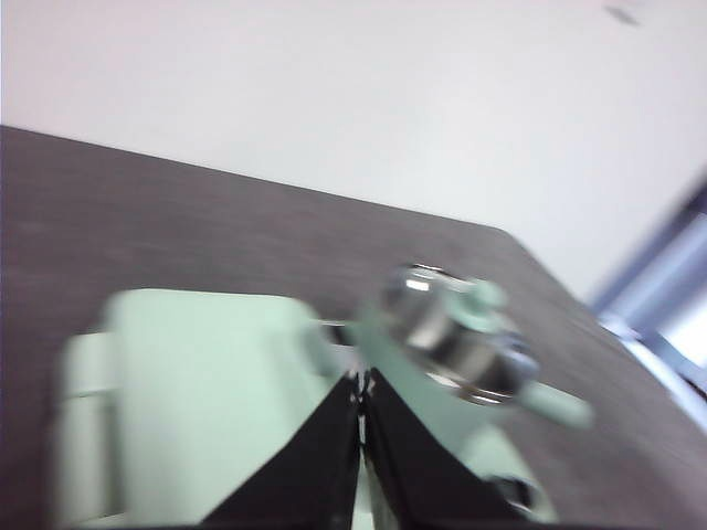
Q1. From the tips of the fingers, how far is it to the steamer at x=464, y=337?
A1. About 29.3 cm

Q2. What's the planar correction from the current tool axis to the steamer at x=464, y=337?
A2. 8.1 cm to the right and 12.4 cm down

